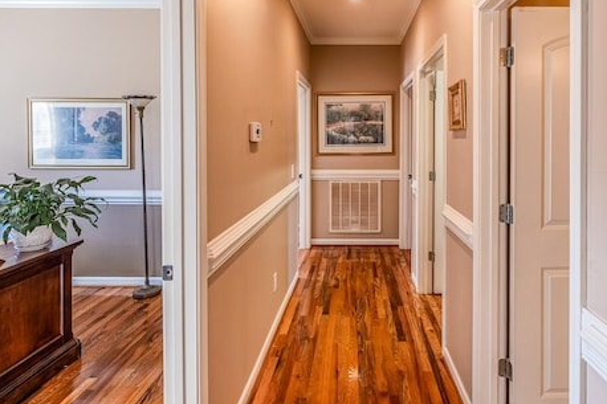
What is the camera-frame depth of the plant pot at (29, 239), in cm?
219.1
